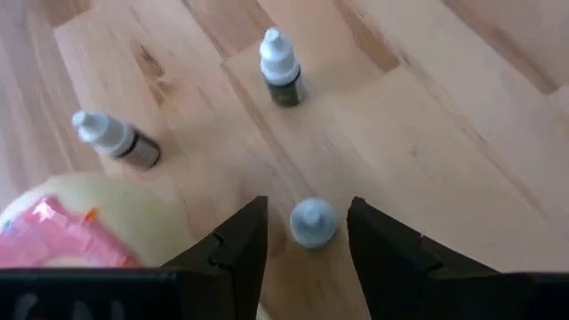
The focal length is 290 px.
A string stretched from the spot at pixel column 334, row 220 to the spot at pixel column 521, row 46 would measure 5.6 in.
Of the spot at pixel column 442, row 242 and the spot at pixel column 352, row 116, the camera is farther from the spot at pixel column 352, row 116.
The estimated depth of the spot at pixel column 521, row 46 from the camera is 6.2 in.
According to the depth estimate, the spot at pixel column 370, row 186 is 5.7 in from the camera.
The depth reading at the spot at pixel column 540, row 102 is 5.7 in.
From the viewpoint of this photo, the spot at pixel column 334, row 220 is 5.4 in away.
